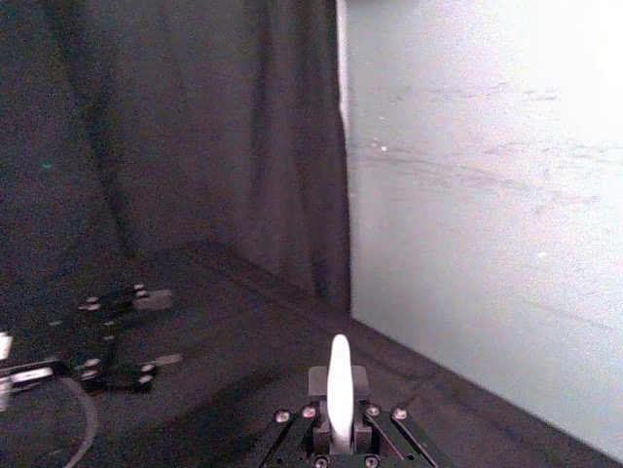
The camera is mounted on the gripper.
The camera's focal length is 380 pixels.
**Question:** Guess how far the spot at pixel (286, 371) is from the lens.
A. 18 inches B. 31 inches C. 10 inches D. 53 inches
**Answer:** A

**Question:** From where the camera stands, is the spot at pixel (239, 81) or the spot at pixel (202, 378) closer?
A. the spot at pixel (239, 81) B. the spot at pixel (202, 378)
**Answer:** B

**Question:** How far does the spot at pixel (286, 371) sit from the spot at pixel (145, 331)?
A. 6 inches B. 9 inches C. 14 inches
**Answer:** B

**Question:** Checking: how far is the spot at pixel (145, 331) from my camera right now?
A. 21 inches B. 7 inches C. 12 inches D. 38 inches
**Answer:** A

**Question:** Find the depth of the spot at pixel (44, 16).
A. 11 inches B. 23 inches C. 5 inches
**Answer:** B

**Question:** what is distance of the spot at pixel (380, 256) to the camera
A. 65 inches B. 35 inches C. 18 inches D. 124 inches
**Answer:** B

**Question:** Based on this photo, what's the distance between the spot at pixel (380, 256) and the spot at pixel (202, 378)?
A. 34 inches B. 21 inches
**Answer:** B

